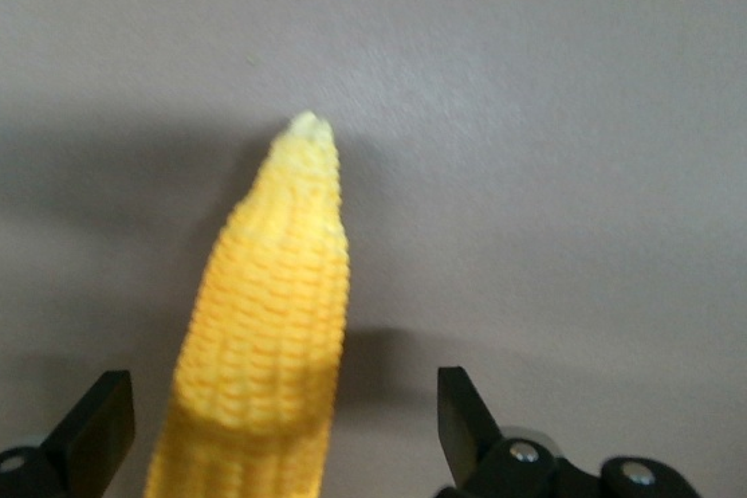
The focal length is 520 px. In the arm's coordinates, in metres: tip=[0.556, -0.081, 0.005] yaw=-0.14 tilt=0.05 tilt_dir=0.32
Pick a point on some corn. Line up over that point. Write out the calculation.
Corn: pixel (244, 438)
Spot straight below the gripper: (287, 375)
Gap right in the image ~ -0.010 m
Gap up in the image ~ 0.000 m
Image right, in the arm's axes = (cos(yaw), sin(yaw)) = (cos(-0.14), sin(-0.14)) = (0.990, -0.140)
Image up, in the arm's axes = (-sin(yaw), cos(yaw)) = (0.140, 0.990)
Move = gap right * image right + gap up * image up = -0.010 * (0.990, -0.140) + 0.000 * (0.140, 0.990) = (-0.010, 0.001) m
New position = tip + move = (0.556, -0.081) + (-0.010, 0.001) = (0.546, -0.080) m
Length of the move = sqrt((-0.010)**2 + 0.001**2) = 0.010 m
Lined up before moving (within 0.02 m)? 0.010 < 0.02, so yes
